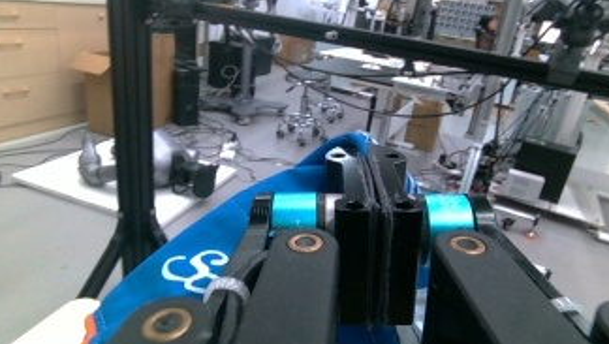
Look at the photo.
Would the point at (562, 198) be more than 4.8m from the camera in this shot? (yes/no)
no

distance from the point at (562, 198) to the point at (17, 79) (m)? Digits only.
3.413

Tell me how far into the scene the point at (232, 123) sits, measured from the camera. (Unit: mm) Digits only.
3326

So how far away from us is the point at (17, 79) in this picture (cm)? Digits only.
247.6

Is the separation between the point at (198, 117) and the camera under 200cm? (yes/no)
no

